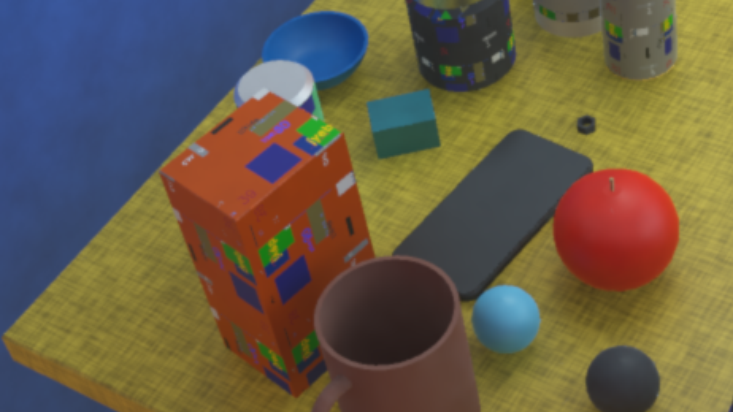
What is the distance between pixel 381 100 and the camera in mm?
1122

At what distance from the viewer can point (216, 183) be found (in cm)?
88.7

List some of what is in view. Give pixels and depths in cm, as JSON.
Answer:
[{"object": "jar", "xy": [459, 15], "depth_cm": 109.6}, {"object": "ball", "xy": [622, 382], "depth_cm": 90.1}, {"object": "mug", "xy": [405, 396], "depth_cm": 87.8}, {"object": "block", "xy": [403, 124], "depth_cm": 110.0}]

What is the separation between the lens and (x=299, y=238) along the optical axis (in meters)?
0.912

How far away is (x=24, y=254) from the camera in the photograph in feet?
4.263

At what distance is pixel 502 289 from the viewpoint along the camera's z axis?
0.963 metres

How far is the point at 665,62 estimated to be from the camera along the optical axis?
1.118 metres

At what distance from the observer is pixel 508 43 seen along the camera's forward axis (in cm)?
113.9

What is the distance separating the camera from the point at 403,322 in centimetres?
95.8
